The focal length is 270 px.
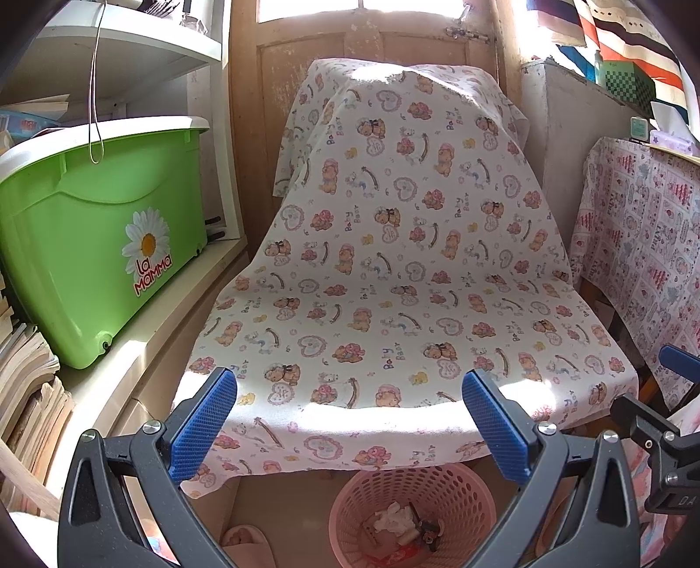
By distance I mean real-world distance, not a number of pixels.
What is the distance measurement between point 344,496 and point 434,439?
0.223 m

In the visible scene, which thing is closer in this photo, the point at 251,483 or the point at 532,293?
the point at 532,293

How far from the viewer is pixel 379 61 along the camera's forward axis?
1.551ft

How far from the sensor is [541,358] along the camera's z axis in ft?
0.827

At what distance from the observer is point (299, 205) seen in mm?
344

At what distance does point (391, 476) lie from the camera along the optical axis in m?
0.381

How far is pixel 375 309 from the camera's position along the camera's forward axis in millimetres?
355

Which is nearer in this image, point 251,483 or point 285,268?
point 285,268

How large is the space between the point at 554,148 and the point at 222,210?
2.482 ft

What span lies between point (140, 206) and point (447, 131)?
1.451 feet

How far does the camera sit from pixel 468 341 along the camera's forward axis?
0.291m

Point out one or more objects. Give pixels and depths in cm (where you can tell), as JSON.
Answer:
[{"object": "chair", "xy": [394, 284], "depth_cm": 40.8}, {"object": "white shelf", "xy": [131, 363], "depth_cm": 23.7}, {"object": "green bin", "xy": [96, 236]}]

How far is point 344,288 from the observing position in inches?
15.84

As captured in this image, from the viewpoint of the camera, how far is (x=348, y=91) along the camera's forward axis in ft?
0.993

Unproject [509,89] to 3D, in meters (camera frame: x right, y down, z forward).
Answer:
(0.393, -0.494, 0.427)

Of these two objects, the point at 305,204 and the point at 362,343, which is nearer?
the point at 362,343

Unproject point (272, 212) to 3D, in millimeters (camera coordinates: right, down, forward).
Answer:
(-209, -220, 699)

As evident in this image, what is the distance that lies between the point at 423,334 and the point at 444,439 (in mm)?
135
